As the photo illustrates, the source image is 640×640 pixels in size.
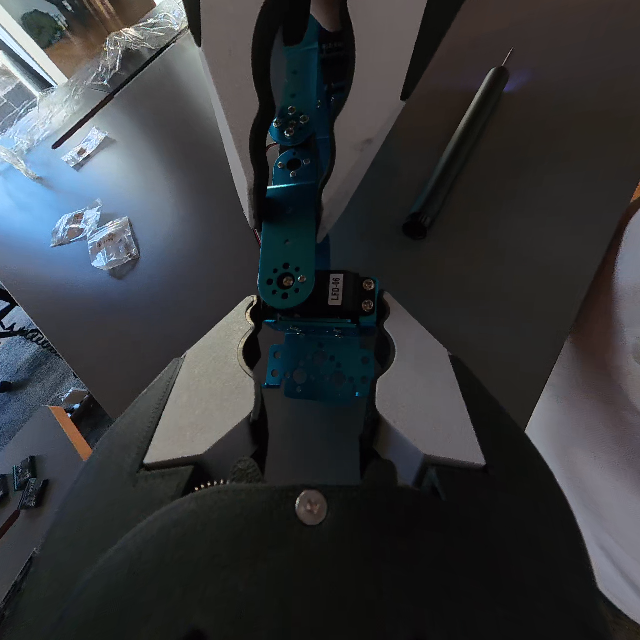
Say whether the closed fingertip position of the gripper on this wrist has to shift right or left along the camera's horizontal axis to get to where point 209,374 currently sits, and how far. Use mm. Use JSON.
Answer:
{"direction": "left", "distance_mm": 34}

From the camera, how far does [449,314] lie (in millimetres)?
154

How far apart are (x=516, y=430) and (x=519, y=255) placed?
13.0 cm

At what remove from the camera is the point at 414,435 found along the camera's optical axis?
0.066m

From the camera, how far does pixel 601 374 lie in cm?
13.1

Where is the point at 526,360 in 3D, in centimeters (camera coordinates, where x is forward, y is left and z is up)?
(13.6, -10.5, -2.0)

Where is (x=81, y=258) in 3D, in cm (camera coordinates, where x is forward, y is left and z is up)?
(25.4, 22.6, 5.8)

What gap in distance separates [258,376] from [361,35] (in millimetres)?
159

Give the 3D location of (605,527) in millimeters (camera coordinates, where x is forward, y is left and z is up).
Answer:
(144, -153, -111)

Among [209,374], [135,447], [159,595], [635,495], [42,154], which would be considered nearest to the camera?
[159,595]

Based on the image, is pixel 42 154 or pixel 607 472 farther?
pixel 42 154

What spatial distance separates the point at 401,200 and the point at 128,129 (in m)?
0.361

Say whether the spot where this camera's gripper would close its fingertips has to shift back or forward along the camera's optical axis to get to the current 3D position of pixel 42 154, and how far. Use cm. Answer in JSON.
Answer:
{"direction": "forward", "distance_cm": 21.2}

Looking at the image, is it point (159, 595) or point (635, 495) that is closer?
point (159, 595)

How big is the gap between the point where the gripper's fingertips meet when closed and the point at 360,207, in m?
0.089

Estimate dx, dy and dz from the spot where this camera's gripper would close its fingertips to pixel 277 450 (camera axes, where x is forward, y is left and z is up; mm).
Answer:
(-6, 23, -86)

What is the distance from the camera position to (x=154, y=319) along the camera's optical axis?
204 millimetres

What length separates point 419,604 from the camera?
4.0cm

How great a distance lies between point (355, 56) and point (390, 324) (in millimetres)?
93

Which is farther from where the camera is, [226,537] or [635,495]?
[635,495]

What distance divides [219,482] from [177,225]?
0.237 meters

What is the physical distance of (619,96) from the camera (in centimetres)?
18.3

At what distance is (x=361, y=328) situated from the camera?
0.131 meters

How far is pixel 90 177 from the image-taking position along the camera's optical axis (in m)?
0.310

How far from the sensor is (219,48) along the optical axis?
91 mm

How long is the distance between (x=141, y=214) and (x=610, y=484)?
386mm

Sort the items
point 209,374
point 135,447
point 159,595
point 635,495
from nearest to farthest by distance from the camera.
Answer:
1. point 159,595
2. point 135,447
3. point 209,374
4. point 635,495
